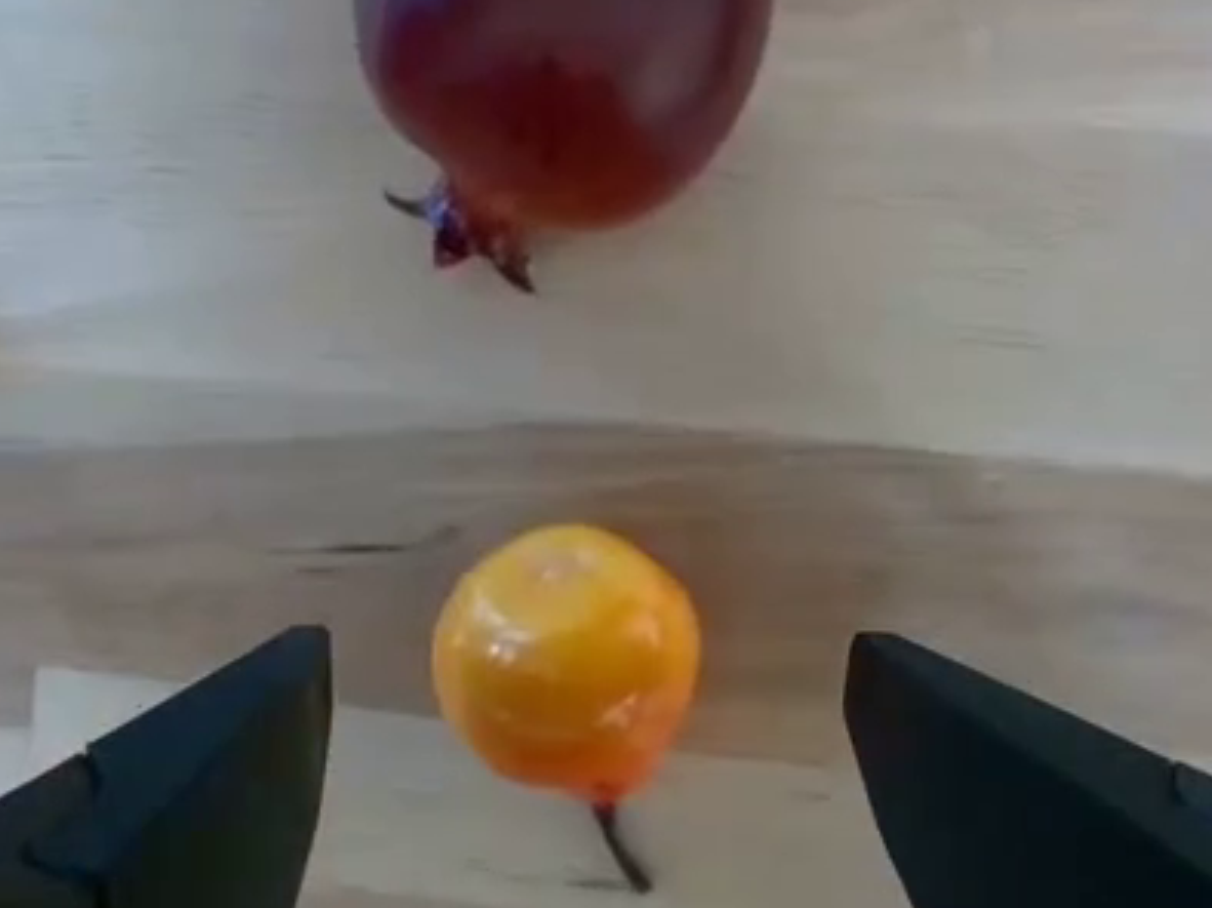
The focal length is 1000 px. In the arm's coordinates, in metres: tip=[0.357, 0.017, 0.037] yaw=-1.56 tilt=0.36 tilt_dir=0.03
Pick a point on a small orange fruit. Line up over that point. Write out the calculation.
Small orange fruit: at (567, 660)
Spot straight below the gripper: (582, 675)
Error right in the image ≈ -0.001 m
Error up in the image ≈ 0.002 m
Image right, in the arm's axes = (cos(yaw), sin(yaw)) = (cos(-1.56), sin(-1.56)) = (0.011, -1.000)
Image up, in the arm's axes = (-sin(yaw), cos(yaw)) = (1.000, 0.011)
Move = error right · image right + error up · image up = -0.001 · (0.011, -1.000) + 0.002 · (1.000, 0.011) = (0.002, 0.001) m
New position = tip + move = (0.357, 0.017) + (0.002, 0.001) = (0.359, 0.018) m
Length of the move = √(0.002² + 0.001²) = 0.002 m
Lined up before moving (within 0.02 m)? 0.002 < 0.02, so yes
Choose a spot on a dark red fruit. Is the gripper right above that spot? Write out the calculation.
Dark red fruit: at (561, 69)
Spot straight below the gripper: (582, 675)
Error right in the image ≈ -0.002 m
Error up in the image ≈ 0.065 m
Image right, in the arm's axes = (cos(yaw), sin(yaw)) = (cos(-1.56), sin(-1.56)) = (0.011, -1.000)
Image up, in the arm's axes = (-sin(yaw), cos(yaw)) = (1.000, 0.011)
Move = error right · image right + error up · image up = -0.002 · (0.011, -1.000) + 0.065 · (1.000, 0.011) = (0.065, 0.003) m
New position = tip + move = (0.357, 0.017) + (0.065, 0.003) = (0.422, 0.020) m
Length of the move = √(0.065² + 0.003²) = 0.065 m
Lined up (within 0.02 m)? 0.065 ≥ 0.02, so no
